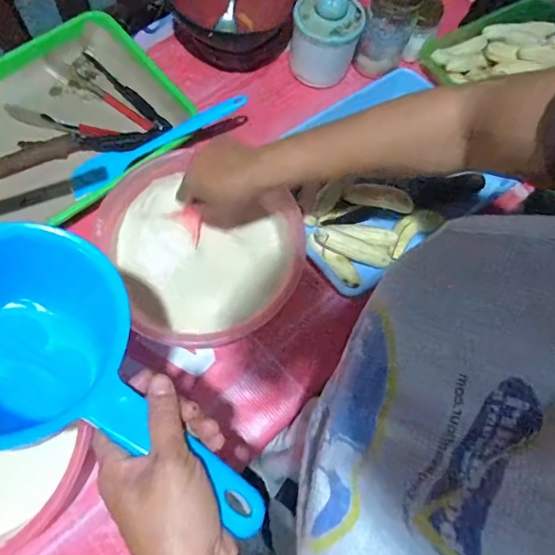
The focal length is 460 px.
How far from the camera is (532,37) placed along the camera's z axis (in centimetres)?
67.1

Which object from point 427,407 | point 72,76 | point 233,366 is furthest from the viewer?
point 72,76

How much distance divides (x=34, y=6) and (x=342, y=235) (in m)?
1.021

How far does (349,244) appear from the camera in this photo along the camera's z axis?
1.847 feet

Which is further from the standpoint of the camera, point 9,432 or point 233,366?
point 233,366

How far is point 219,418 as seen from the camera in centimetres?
52.7

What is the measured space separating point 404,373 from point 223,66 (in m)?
0.589

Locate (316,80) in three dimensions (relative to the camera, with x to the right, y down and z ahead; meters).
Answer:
(0.060, -0.304, 0.684)

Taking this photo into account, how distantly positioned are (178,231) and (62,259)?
0.814 ft

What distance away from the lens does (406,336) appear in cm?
25.5

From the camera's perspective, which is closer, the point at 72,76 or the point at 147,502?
the point at 147,502

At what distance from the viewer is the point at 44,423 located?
27.5cm

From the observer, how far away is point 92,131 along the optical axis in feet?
2.009

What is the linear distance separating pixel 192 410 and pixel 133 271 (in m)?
0.293

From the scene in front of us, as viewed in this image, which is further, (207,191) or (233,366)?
(233,366)

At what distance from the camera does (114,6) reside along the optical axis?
1163 millimetres

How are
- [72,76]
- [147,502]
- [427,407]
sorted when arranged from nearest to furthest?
[427,407] < [147,502] < [72,76]

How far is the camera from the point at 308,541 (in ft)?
0.870

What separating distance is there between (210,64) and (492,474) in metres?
0.669

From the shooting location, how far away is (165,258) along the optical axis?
0.559 metres

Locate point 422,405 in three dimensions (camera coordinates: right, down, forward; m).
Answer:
(0.067, 0.059, 0.229)

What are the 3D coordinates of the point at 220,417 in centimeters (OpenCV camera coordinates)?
(-6.4, 15.2, 52.7)

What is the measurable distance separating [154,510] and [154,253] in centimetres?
34.8
